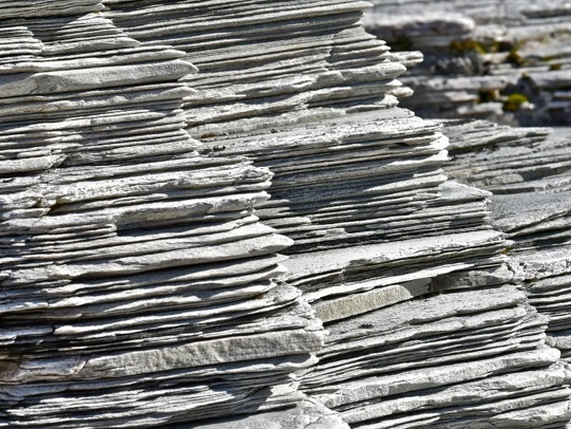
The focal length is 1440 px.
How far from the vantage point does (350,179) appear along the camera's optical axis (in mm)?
13523

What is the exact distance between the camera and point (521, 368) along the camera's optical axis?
13.3 m

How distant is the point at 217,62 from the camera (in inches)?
525

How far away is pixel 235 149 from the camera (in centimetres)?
1292

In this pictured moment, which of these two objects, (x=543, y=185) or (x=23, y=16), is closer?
(x=23, y=16)

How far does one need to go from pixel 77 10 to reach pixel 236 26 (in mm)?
1644

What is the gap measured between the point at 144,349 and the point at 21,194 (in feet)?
5.35

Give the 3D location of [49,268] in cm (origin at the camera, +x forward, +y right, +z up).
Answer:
(1158, -191, -44)

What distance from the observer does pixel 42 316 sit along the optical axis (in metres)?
11.7

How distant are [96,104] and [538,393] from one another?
190 inches

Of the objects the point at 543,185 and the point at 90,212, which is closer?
the point at 90,212

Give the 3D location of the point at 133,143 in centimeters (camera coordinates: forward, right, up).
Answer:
(1235, -131, 61)

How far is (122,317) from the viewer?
11.9 meters

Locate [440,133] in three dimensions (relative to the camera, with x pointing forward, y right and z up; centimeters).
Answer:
(1387, 149, 78)

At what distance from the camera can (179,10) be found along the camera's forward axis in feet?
43.3

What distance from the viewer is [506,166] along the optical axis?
15734 mm

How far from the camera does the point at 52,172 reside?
1201 centimetres

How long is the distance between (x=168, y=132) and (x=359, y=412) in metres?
2.97

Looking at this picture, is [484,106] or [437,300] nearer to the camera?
[437,300]

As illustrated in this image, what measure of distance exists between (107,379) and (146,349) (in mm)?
408

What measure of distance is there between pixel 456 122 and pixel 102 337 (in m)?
6.49
